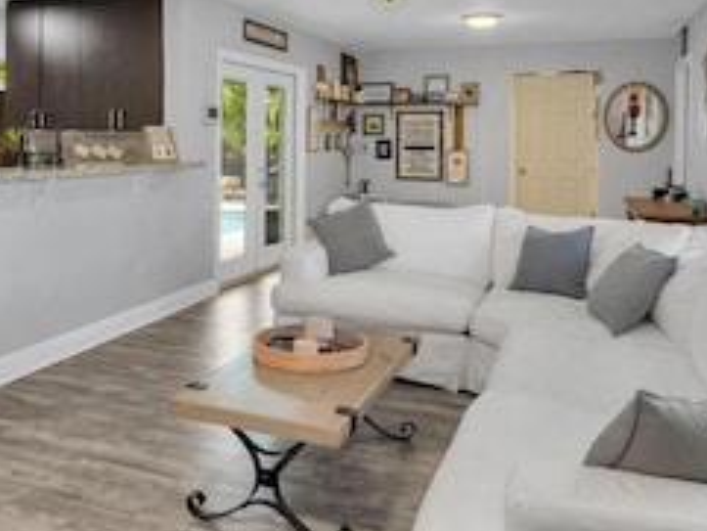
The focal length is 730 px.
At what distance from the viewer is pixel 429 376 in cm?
388

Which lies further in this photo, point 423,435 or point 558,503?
point 423,435

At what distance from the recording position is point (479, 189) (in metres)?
9.07

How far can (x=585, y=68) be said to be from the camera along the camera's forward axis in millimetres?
8483

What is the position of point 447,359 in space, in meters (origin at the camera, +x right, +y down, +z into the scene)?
(0.43, 0.43, 3.83)

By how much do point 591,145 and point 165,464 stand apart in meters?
7.04

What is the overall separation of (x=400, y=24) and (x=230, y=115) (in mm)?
2036

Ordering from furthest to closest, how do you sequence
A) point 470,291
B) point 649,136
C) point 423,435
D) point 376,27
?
point 649,136
point 376,27
point 470,291
point 423,435

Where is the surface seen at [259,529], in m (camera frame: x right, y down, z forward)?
(-0.33, 0.84, 2.53)

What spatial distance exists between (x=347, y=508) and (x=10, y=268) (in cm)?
220

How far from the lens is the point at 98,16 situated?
523cm

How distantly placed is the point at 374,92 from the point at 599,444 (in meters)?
7.69

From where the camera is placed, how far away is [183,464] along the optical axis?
2.94m

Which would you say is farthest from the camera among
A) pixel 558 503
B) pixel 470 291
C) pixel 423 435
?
pixel 470 291

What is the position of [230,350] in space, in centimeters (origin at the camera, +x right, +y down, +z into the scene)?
(-77, 48, 444)

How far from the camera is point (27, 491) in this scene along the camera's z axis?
267 cm

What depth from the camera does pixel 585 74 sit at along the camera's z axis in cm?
852

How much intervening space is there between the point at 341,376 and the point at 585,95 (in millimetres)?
6905

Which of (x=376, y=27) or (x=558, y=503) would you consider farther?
(x=376, y=27)

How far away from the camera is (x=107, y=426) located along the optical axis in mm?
3246

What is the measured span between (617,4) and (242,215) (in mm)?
3681

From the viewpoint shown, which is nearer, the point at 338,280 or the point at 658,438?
the point at 658,438

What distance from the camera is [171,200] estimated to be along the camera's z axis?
17.1 ft
